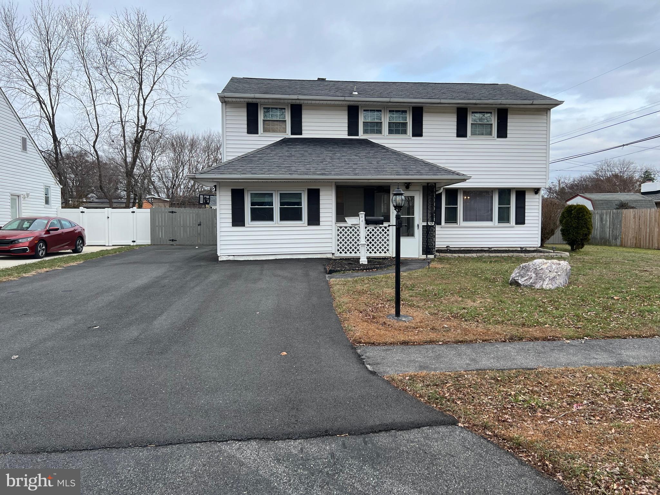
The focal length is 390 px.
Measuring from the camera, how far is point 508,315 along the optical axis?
621 centimetres

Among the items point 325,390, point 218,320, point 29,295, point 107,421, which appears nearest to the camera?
point 107,421

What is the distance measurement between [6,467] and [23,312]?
4.94m

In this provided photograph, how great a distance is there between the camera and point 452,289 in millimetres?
8078

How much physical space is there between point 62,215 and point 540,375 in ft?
73.3

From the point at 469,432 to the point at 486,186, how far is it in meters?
12.9

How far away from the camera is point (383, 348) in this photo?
4922mm

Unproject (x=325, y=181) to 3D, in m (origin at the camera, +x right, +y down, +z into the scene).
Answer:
(-0.13, -2.10, 12.55)

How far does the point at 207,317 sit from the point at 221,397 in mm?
2892

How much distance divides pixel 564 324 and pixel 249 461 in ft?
16.7

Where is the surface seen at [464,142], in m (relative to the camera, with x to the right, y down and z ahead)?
(4.95, -3.86, 14.42)

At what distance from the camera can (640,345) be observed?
16.3 feet

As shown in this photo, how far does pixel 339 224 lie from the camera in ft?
42.0

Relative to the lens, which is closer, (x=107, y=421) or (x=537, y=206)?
(x=107, y=421)

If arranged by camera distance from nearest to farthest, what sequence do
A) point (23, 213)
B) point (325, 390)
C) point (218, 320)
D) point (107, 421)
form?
point (107, 421) → point (325, 390) → point (218, 320) → point (23, 213)

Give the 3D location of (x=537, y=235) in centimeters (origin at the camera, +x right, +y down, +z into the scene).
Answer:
(789, -45, 1498)

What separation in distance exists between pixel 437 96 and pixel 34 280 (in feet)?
44.7

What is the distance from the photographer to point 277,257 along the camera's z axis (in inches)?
503

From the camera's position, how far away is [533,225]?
14922mm

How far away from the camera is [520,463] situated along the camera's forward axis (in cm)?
261

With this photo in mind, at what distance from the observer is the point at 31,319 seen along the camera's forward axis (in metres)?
6.10

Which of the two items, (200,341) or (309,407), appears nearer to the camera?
(309,407)

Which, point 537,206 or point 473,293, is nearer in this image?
point 473,293
